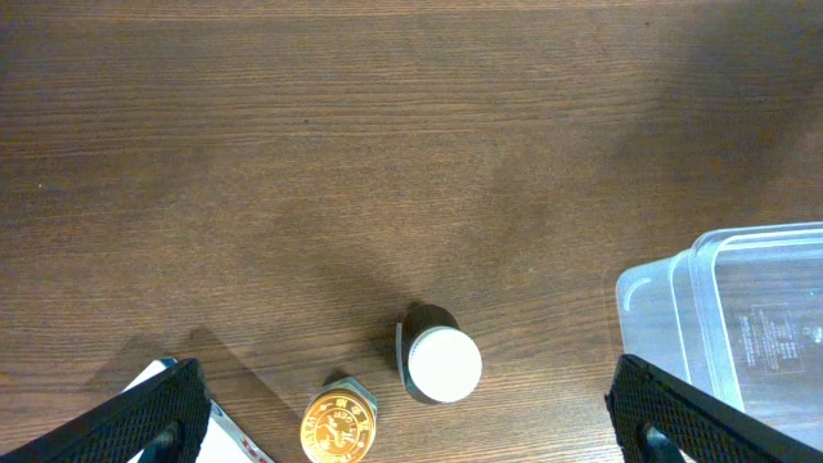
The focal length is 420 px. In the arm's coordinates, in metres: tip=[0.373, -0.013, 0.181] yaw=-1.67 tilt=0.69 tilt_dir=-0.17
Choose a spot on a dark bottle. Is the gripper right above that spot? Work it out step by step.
Dark bottle: pixel (440, 363)
Going straight down, the gripper lands at: (392, 348)
Error right in the picture: about 0.018 m
Error up in the picture: about -0.002 m
Picture right, in the arm's axes = (cos(yaw), sin(yaw)) = (cos(-1.67), sin(-1.67)) = (-0.099, -0.995)
Picture up, in the arm's axes = (-sin(yaw), cos(yaw)) = (0.995, -0.099)
Move = error right * picture right + error up * picture up = 0.018 * (-0.099, -0.995) + (-0.002) * (0.995, -0.099) = (-0.004, -0.018) m
Target = tip + move = (0.373, -0.013) + (-0.004, -0.018) = (0.369, -0.031) m
Length of the move = sqrt((-0.004)^2 + (-0.018)^2) = 0.018 m
Lined up (within 0.02 m)? 0.018 < 0.02, so yes
